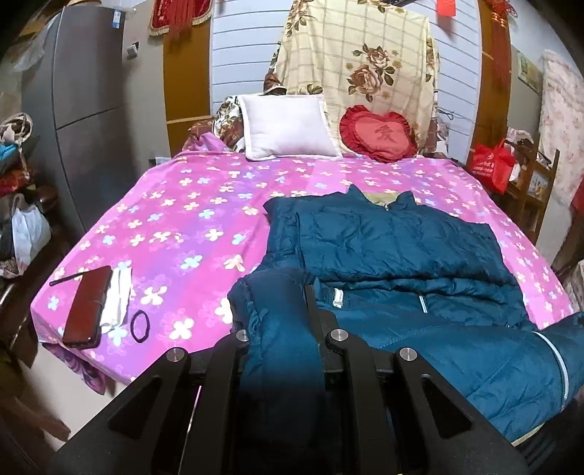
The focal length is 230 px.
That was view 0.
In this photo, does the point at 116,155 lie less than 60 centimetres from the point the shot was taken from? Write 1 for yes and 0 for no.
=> 0
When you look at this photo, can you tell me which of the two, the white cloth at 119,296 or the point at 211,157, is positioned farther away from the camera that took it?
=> point at 211,157
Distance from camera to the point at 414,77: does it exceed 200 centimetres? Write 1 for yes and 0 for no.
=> 0
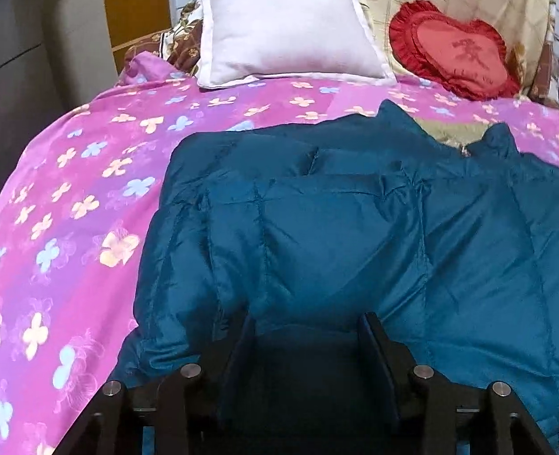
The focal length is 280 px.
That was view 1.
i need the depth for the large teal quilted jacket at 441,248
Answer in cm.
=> 10.9
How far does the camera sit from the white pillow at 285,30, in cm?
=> 47.3
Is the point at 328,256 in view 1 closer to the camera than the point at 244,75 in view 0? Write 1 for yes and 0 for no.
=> 1
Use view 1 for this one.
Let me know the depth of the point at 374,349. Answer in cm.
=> 8.1
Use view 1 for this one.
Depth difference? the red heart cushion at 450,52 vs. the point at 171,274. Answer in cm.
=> 44.7
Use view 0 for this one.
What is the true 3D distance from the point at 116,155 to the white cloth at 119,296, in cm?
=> 123.5
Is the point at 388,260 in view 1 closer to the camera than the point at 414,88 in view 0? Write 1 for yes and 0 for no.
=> 1
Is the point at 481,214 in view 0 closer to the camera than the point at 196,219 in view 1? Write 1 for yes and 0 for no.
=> 0
